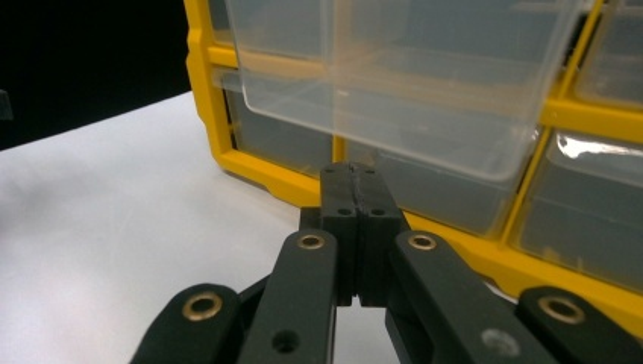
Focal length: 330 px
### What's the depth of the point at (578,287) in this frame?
That's 180 mm.

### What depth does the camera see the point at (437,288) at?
59 mm from the camera.

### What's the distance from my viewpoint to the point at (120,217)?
Maybe 276 mm.

